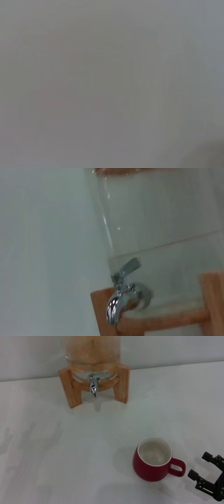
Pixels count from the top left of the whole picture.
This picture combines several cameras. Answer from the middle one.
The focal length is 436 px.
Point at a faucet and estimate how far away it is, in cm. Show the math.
Location: (126, 293)
Opposite edges: (114, 273), (133, 308)
Apparent size = √((133 - 114)² + (308 - 273)²) = 40 px
Real size ≈ 4.6 cm
Distance from the camera = focal length × real size / apparent size = 436 × 4.6 / 40 = 50.1 cm
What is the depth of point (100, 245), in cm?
75.3
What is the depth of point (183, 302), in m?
0.495
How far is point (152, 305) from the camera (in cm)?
50.2
